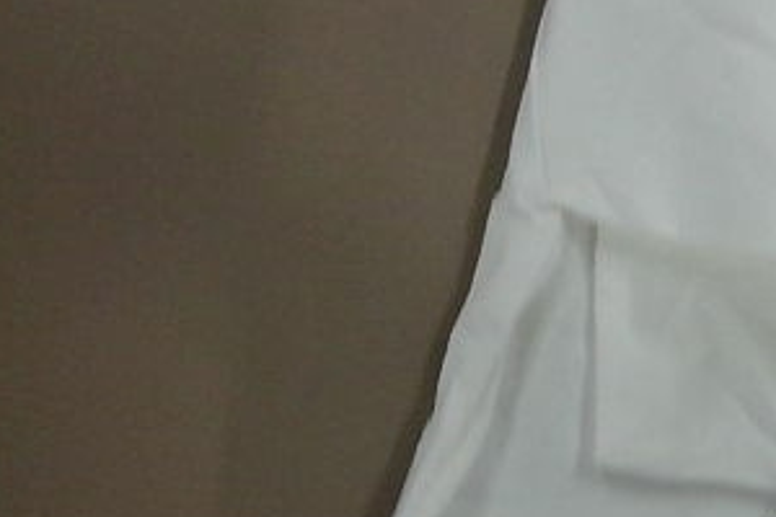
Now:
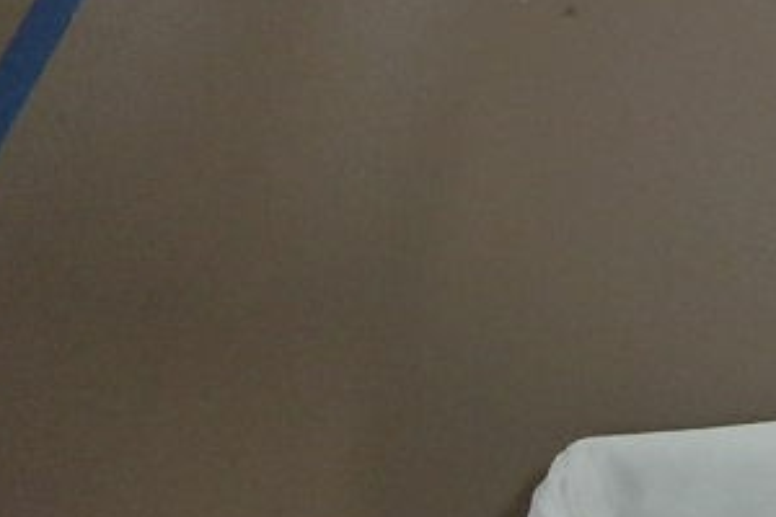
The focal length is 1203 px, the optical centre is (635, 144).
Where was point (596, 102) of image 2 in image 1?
out of view
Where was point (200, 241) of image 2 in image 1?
out of view
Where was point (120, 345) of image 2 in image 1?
out of view
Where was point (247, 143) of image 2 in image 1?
out of view
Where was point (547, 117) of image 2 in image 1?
out of view
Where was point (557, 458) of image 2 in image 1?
out of view
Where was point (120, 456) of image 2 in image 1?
out of view
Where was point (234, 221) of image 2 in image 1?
out of view
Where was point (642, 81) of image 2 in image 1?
out of view
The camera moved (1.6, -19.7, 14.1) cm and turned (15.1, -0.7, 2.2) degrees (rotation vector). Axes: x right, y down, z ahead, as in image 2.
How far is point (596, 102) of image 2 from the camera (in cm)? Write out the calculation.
In image 1: out of view, so can't triangulate
Depth ≈ 32.1 cm
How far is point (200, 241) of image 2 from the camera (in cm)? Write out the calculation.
In image 1: out of view, so can't triangulate
Depth ≈ 27.6 cm
